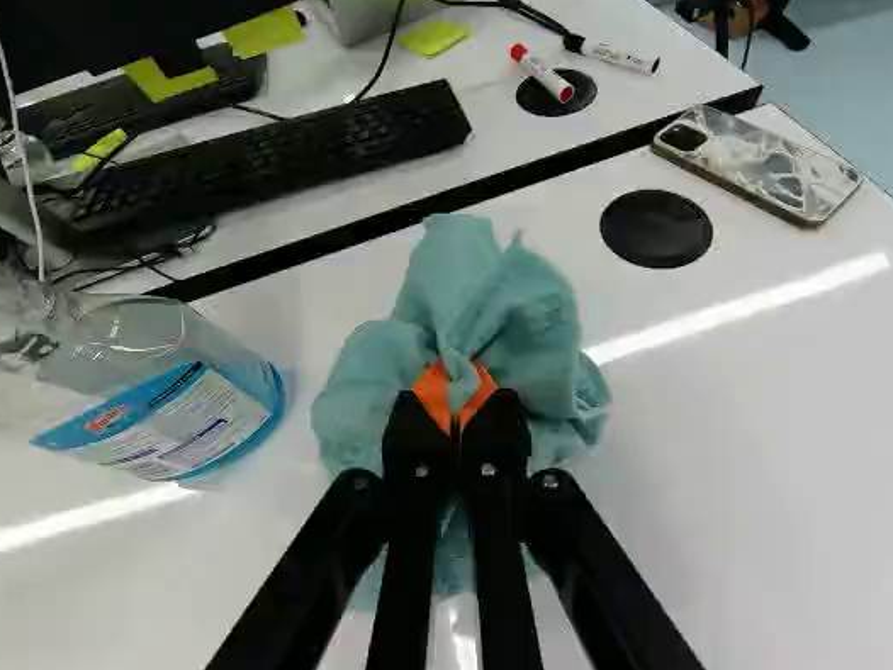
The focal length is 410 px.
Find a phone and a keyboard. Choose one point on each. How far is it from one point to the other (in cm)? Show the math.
Phone: pixel (797, 182), depth ≈ 34.3 cm
Keyboard: pixel (207, 178), depth ≈ 43.0 cm
Offset across the image ≈ 55.6 cm
Depth offset = 43.0 − 34.3 = 8.7 cm
Total distance = √(offset across the image² + depth offset²) = √(55.6² + 8.7²) = 56.3 cm
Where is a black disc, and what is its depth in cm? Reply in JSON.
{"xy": [652, 226], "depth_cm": 35.2}
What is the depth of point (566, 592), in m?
0.11
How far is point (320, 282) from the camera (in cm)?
37.9
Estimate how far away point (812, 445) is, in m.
0.25
